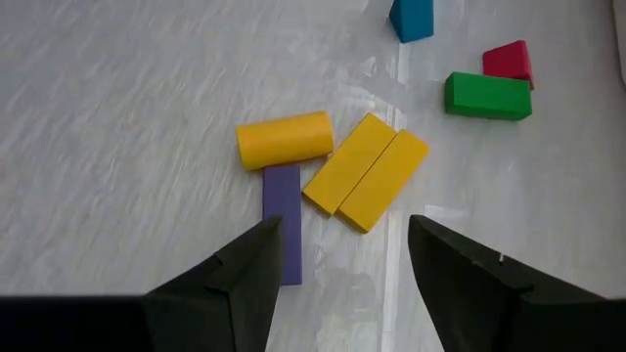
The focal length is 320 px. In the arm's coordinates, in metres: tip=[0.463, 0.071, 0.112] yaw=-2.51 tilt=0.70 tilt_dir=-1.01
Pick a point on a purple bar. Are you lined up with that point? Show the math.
Purple bar: pixel (283, 192)
Spot straight below the gripper: (318, 257)
Offset right in the picture ~ -0.023 m
Offset up in the picture ~ 0.039 m
Picture right, in the arm's axes = (cos(yaw), sin(yaw)) = (cos(-2.51), sin(-2.51)) = (-0.807, -0.590)
Picture up, in the arm's axes = (-sin(yaw), cos(yaw)) = (0.590, -0.807)
Move = offset right * picture right + offset up * picture up = -0.023 * (-0.807, -0.590) + 0.039 * (0.590, -0.807) = (0.042, -0.018) m
Target = tip + move = (0.463, 0.071) + (0.042, -0.018) = (0.505, 0.053) m
Length of the move = sqrt(0.042**2 + (-0.018)**2) = 0.046 m
Lined up (within 0.02 m)? 0.046 >= 0.02, so no
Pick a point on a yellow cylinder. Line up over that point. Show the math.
Yellow cylinder: pixel (285, 139)
Spot straight below the gripper: (318, 257)
Offset right in the picture ~ -0.022 m
Offset up in the picture ~ 0.070 m
Picture right, in the arm's axes = (cos(yaw), sin(yaw)) = (cos(-2.51), sin(-2.51)) = (-0.807, -0.590)
Picture up, in the arm's axes = (-sin(yaw), cos(yaw)) = (0.590, -0.807)
Move = offset right * picture right + offset up * picture up = -0.022 * (-0.807, -0.590) + 0.070 * (0.590, -0.807) = (0.059, -0.044) m
Target = tip + move = (0.463, 0.071) + (0.059, -0.044) = (0.522, 0.027) m
Length of the move = sqrt(0.059**2 + (-0.044)**2) = 0.074 m
Lined up before the move (within 0.02 m)? 0.074 >= 0.02, so no
